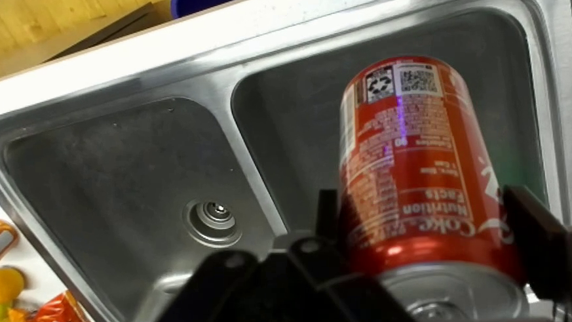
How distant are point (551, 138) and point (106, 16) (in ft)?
5.01

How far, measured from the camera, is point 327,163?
75.2 centimetres

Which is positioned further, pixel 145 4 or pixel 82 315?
pixel 145 4

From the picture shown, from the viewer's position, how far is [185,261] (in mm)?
941

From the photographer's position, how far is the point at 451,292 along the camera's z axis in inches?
4.95

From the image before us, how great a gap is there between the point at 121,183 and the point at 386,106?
789mm

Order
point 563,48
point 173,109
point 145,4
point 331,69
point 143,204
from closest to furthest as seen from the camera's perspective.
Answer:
point 563,48 < point 331,69 < point 173,109 < point 143,204 < point 145,4

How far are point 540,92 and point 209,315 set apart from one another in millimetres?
489

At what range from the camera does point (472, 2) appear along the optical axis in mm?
466

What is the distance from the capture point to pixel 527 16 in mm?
455

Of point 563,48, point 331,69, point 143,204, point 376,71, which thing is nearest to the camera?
point 376,71

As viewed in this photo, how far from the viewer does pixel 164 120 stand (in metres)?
0.79

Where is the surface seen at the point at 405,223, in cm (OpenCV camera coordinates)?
(3.3, 1.7, 13.0)

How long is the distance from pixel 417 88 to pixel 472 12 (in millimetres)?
361

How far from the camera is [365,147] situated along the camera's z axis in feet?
0.52

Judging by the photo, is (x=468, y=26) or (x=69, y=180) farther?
(x=69, y=180)

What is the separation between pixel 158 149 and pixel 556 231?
2.490ft

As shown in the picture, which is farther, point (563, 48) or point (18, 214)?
point (18, 214)

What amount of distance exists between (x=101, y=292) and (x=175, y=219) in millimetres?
182

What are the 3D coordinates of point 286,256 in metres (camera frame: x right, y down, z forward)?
(0.000, 0.024, 0.122)

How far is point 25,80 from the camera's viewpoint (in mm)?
653

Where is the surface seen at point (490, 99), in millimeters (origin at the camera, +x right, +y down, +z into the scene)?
(265, -80, 601)

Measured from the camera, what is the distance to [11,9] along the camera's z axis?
1747 millimetres
